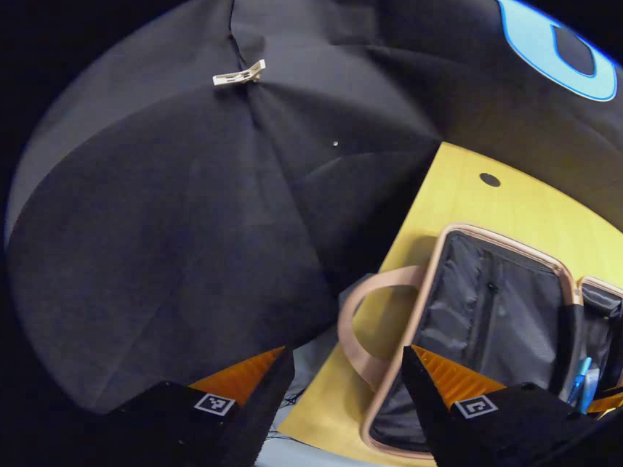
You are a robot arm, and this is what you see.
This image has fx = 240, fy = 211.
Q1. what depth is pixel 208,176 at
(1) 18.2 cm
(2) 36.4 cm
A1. (2) 36.4 cm

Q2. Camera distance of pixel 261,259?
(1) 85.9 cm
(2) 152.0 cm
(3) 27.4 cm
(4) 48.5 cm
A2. (4) 48.5 cm

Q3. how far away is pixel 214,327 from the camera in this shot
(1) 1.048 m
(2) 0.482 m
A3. (2) 0.482 m

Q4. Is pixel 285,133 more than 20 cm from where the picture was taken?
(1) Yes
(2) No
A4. (1) Yes

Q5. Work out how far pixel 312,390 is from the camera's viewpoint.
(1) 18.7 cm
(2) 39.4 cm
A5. (1) 18.7 cm

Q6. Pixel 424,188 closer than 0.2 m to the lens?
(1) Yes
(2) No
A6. (2) No

